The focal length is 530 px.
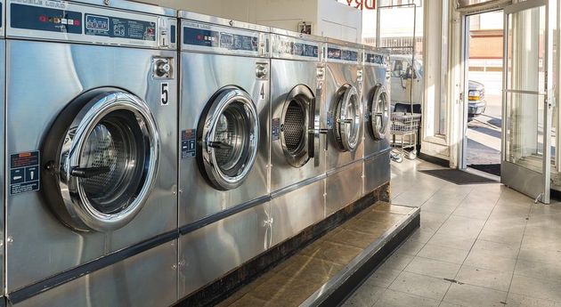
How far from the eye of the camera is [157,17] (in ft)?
7.59

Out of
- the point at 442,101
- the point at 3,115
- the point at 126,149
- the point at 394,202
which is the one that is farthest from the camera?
the point at 442,101

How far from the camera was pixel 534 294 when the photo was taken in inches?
137

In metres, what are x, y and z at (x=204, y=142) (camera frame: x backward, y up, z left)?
(-2.59, 0.05, 0.37)

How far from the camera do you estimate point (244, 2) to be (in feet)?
15.1

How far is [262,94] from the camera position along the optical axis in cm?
317

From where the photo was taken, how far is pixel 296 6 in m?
4.50

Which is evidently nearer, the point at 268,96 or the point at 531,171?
the point at 268,96

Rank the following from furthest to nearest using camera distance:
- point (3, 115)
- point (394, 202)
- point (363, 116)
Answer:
point (394, 202)
point (363, 116)
point (3, 115)

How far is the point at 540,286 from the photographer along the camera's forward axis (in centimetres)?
362

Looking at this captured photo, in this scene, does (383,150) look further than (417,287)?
Yes

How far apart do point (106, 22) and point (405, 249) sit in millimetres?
3177

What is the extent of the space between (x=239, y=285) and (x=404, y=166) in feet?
19.6

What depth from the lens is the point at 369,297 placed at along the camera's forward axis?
341 centimetres

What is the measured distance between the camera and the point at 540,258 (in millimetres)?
4211

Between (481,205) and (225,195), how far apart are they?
4.10m

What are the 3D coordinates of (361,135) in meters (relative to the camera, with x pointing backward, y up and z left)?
(-4.84, 0.16, -0.73)

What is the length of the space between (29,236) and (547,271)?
3.56 metres

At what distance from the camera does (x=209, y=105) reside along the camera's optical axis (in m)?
2.66

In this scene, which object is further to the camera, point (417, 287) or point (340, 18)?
point (340, 18)

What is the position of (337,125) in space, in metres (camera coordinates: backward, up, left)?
(-4.16, 0.22, -0.44)

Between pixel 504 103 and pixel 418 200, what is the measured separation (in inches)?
79.2

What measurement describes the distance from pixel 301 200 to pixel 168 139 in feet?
4.97
